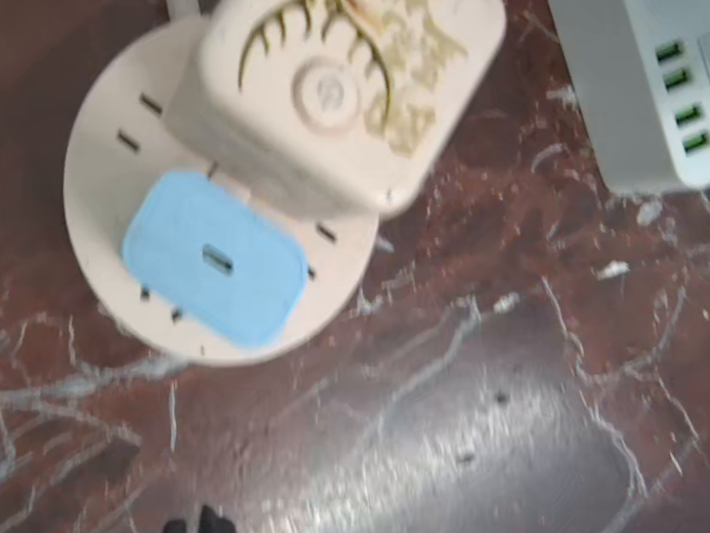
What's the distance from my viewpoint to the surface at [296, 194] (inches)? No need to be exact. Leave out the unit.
6
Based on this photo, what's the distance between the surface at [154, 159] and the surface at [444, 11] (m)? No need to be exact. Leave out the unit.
0.09
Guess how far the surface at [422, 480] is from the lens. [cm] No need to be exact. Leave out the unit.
24
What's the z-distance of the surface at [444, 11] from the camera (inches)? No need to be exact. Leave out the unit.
5
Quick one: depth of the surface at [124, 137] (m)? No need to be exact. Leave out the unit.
0.16
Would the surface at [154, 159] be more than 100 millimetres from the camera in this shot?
Yep.
